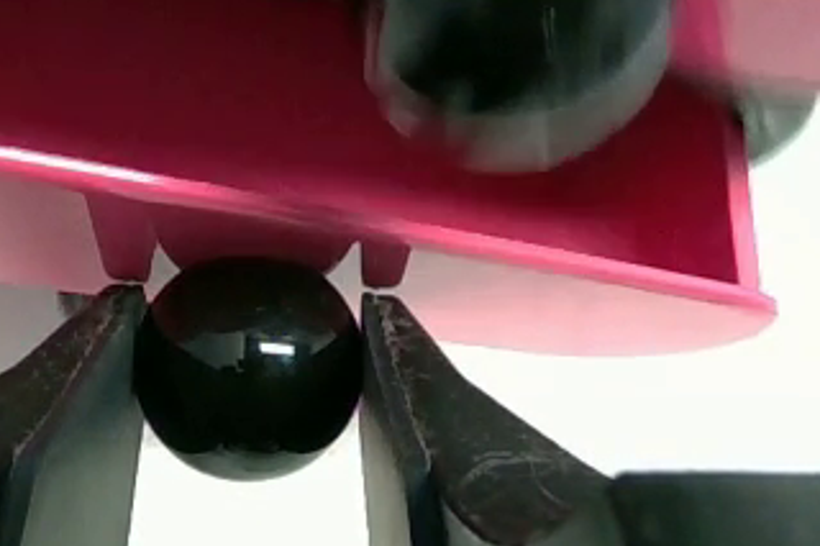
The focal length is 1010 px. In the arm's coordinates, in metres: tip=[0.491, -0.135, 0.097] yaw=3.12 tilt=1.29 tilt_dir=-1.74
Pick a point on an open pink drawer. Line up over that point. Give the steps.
Open pink drawer: pixel (1, 65)
Going straight down, the gripper lands at: (252, 315)
Error right in the picture ~ -0.038 m
Error up in the picture ~ 0.039 m
Picture right, in the arm's axes = (cos(yaw), sin(yaw)) = (cos(3.12), sin(3.12)) = (-1.000, 0.022)
Picture up, in the arm's axes = (-sin(yaw), cos(yaw)) = (-0.022, -1.000)
Move = error right * picture right + error up * picture up = -0.038 * (-1.000, 0.022) + 0.039 * (-0.022, -1.000) = (0.037, -0.040) m
New position = tip + move = (0.491, -0.135) + (0.037, -0.040) = (0.528, -0.175) m
Distance to move = sqrt(0.037**2 + (-0.040)**2) = 0.054 m
Already lined up (within 0.02 m)? 0.054 >= 0.02, so no
